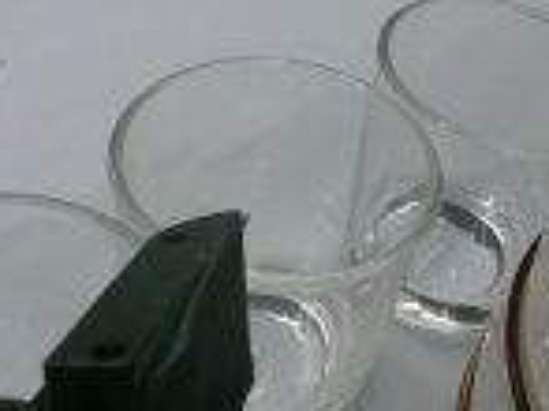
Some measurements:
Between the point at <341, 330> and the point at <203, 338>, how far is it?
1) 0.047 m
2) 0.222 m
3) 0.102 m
3)
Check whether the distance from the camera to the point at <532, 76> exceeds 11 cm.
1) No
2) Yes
2)
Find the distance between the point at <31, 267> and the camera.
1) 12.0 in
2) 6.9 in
2)
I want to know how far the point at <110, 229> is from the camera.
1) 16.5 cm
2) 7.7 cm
1)
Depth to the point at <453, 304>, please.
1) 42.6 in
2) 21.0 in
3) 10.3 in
3)
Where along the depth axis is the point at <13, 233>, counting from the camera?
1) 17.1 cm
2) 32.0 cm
1)
